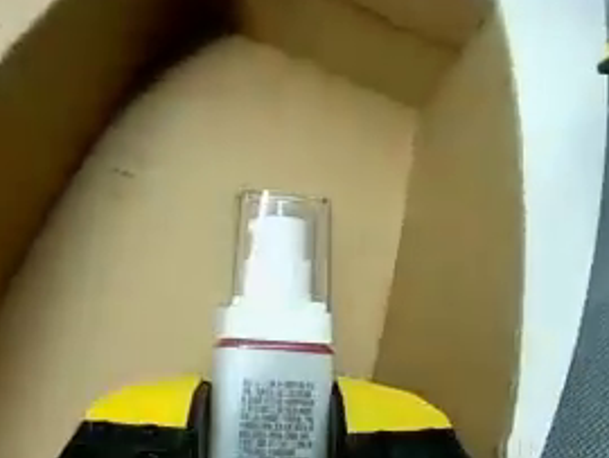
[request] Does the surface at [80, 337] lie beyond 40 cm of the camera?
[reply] no
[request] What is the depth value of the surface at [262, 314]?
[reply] approximately 11.2 cm
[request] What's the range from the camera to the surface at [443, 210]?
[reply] approximately 18.8 cm
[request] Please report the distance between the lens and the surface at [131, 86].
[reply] approximately 21.2 cm
